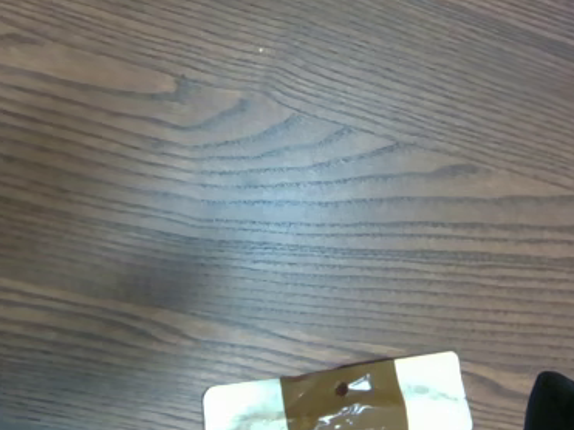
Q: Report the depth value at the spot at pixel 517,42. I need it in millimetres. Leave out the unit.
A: 325
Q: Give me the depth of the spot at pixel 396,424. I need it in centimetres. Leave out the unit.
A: 29
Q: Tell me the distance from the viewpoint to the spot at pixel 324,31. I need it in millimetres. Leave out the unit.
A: 290
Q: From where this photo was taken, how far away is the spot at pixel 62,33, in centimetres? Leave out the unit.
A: 25
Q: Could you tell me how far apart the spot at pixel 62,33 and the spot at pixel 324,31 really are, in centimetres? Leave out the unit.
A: 14
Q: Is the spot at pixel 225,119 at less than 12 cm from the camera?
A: no
